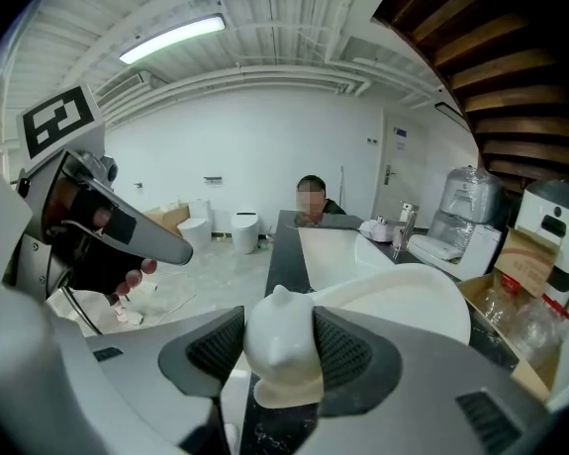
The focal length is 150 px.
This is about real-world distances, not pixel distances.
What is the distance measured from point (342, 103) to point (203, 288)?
3171 mm

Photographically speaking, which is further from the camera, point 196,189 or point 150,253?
point 196,189

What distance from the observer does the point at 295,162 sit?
2177mm

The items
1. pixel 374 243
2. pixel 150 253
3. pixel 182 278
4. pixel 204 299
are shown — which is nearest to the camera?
pixel 150 253

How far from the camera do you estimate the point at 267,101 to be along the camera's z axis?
1881 mm

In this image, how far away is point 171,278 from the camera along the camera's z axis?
4.708ft

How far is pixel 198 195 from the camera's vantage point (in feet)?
7.601

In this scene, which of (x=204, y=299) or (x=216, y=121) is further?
(x=216, y=121)

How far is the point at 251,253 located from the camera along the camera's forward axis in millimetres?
2129

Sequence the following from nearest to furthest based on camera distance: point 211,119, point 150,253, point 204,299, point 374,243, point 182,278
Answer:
point 150,253 < point 374,243 < point 204,299 < point 182,278 < point 211,119

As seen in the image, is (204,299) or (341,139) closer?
(204,299)

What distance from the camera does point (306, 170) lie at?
7.260 feet

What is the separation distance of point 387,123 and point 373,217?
5.390 feet

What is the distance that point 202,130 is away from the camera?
1.982 m

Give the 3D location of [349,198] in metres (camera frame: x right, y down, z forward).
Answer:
(1.071, -0.482, 2.334)

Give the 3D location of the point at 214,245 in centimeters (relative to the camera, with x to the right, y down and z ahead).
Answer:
(-114.9, 29.7, 228.6)

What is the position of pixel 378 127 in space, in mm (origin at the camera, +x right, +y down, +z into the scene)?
(1545, -1652, 1977)

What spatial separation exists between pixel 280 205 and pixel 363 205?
139.8cm

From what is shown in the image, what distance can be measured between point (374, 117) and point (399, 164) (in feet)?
2.946

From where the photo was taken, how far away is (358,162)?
2.168 m

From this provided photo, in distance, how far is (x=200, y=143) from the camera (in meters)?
2.051

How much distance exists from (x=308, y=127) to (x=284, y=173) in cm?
80.4

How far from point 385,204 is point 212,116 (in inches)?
127.05
